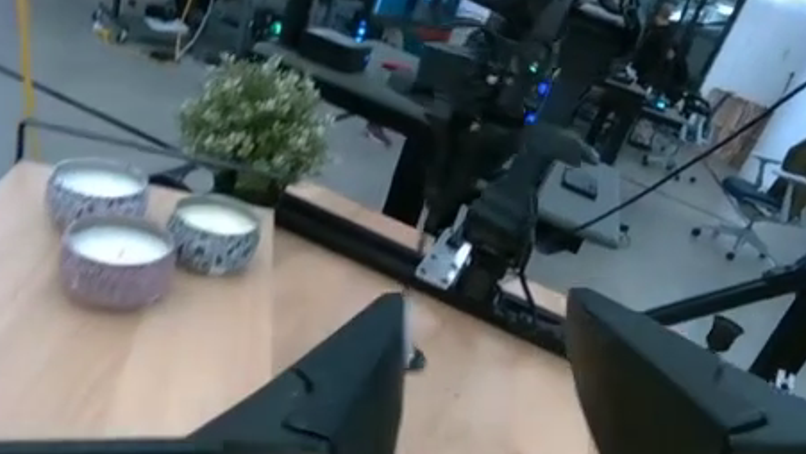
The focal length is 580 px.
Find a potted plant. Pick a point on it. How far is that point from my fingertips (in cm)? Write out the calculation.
Where the fingertips would meet: at (481, 311), depth ≈ 11.0 cm
Potted plant: at (254, 124), depth ≈ 64.7 cm
Ahead = object depth - fingertip depth = 64.7 - 11.0 = 53.7 cm
Right of the fingertips ≈ -20.4 cm
Down from the fingertips ≈ -11.5 cm
Distance = sqrt(ahead^2 + right^2 + down^2) = sqrt(53.7^2 + (-20.4)^2 + (-11.5)^2) = 58.6 cm
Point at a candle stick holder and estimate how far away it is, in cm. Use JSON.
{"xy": [115, 267], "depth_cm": 31.6}
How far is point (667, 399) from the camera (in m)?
0.070
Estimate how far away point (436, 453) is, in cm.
52.0
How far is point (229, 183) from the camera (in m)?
0.676
